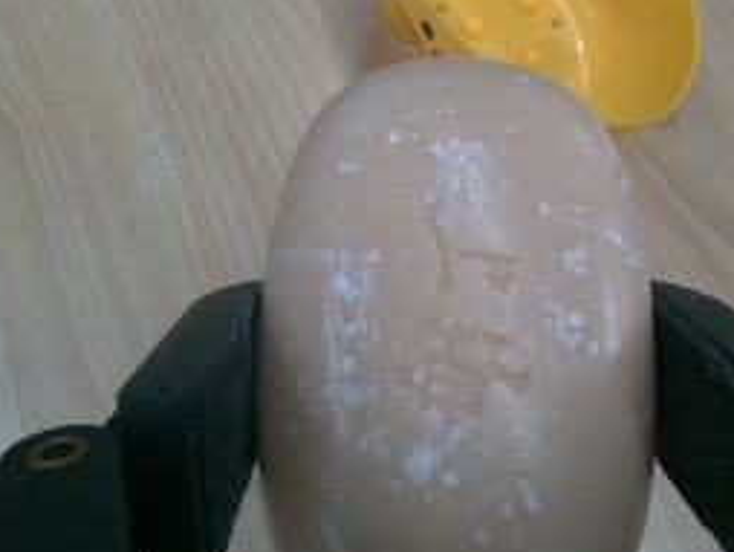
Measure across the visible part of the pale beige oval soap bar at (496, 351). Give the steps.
Physical size: about 5.2 cm
Endpoints: (261, 351), (651, 351)
Apparent size = 651 - 261 = 390 px
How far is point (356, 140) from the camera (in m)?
0.086
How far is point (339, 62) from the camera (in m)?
0.224
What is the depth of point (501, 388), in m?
0.075
